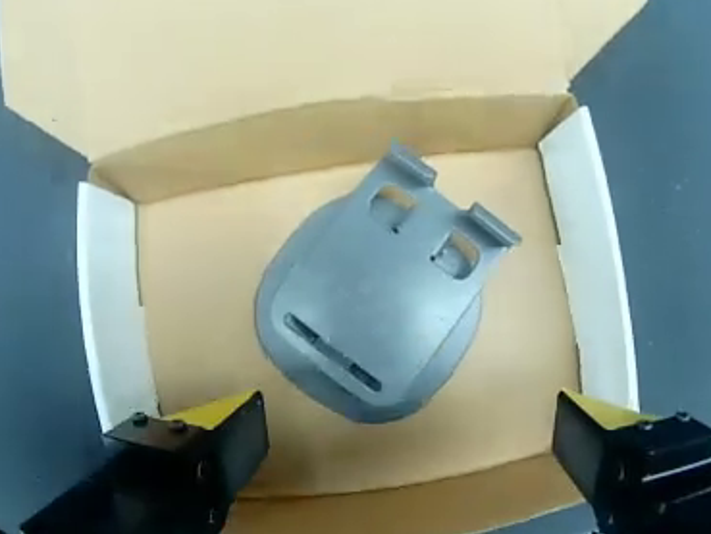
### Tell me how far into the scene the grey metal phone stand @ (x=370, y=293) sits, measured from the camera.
Roughly 0.149 m from the viewpoint.

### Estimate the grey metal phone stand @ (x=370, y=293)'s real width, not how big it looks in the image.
Approximately 0.085 m.

